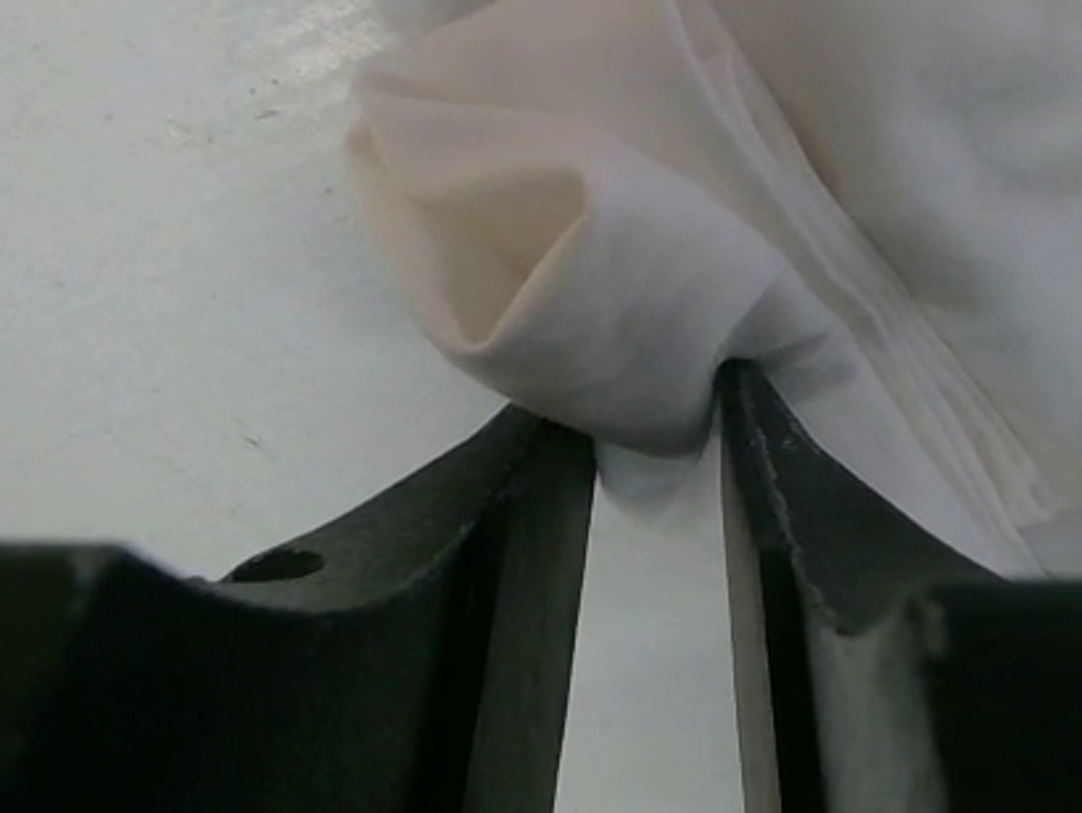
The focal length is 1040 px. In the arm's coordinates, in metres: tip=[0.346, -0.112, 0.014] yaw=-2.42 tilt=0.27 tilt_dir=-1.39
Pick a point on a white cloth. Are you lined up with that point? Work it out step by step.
White cloth: at (1080, 114)
Going straight down, the gripper lands at: (657, 377)
Gap right in the picture ≈ 0.056 m
Gap up in the picture ≈ 0.038 m
Picture right, in the arm's axes = (cos(yaw), sin(yaw)) = (cos(-2.42), sin(-2.42)) = (-0.751, -0.661)
Picture up, in the arm's axes = (-sin(yaw), cos(yaw)) = (0.661, -0.751)
Move = gap right × picture right + gap up × picture up = 0.056 × (-0.751, -0.661) + 0.038 × (0.661, -0.751) = (-0.017, -0.066) m
New position = tip + move = (0.346, -0.112) + (-0.017, -0.066) = (0.329, -0.178) m
Length of the move = √((-0.017)² + (-0.066)²) = 0.068 m
Lined up (within 0.02 m)? 0.068 ≥ 0.02, so no
